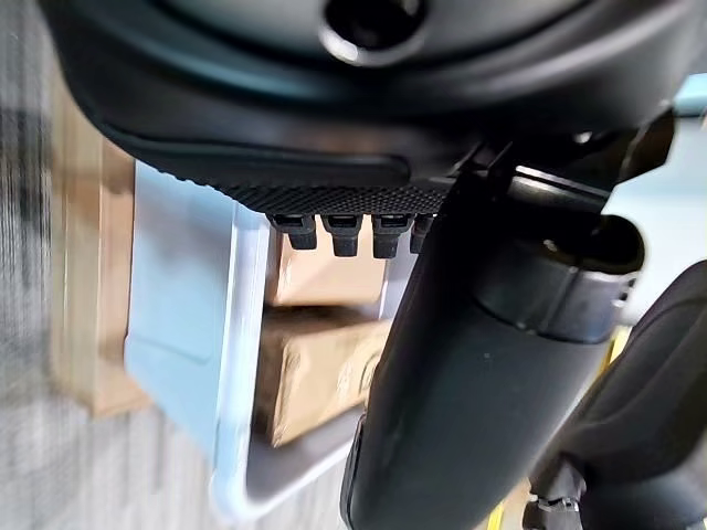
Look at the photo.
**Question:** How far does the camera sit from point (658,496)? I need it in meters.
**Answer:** Around 0.174 m.

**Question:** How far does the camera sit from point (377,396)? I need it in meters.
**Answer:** Around 0.076 m.

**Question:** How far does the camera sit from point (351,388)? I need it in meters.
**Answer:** Around 0.497 m.

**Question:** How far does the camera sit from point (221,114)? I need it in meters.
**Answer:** Around 0.047 m.

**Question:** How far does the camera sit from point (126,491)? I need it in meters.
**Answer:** Around 0.716 m.

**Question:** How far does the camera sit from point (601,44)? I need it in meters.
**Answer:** Around 0.036 m.

